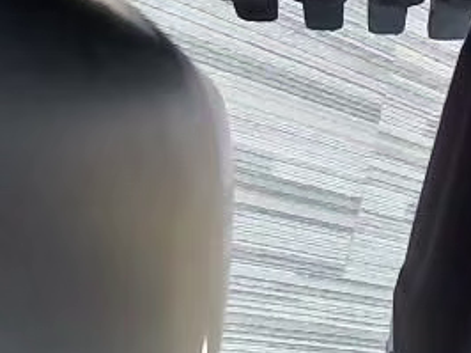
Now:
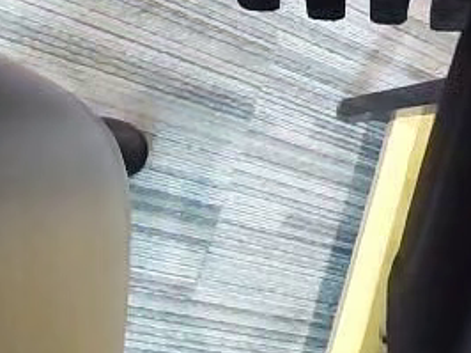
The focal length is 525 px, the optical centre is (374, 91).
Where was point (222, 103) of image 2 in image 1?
[358, 110]
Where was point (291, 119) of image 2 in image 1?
[409, 121]
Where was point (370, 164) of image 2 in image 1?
hidden
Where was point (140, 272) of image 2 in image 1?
[304, 257]
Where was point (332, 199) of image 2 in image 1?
hidden
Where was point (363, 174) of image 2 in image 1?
hidden
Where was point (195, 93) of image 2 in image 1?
[338, 102]
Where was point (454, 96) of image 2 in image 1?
on the gripper
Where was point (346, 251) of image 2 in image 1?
hidden
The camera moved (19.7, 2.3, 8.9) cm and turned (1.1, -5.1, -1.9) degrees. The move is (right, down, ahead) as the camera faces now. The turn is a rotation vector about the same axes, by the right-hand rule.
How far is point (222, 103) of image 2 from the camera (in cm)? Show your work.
Same point in image 1: (358, 110)
Lens distortion: small
Corrected for the turn = (358, 110) rotated by (-1.1, 5.1, 1.9) degrees = (404, 120)
Shift in x = 404 - 222 = 182 px
Pixels from centre = 404 - 374 = 30 px
Depth = (focal length × move right - pixels from centre × move ahead) / shift = (525 × 19.7 - 30 × 8.9) / 182 = (10342.5 - 267) / 182 = 10075.5 / 182 = 55.4 cm
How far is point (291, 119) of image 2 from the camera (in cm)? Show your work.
Same point in image 1: (409, 121)
Lens distortion: small
Corrected for the turn = (409, 121) rotated by (-1.1, 5.1, 1.9) degrees = (455, 133)
Shift in x = 455 - 291 = 164 px
Pixels from centre = 455 - 374 = 81 px
Depth = (focal length × move right - pixels from centre × move ahead) / shift = (525 × 19.7 - 81 × 8.9) / 164 = (10342.5 - 720.9) / 164 = 9621.6 / 164 = 58.7 cm
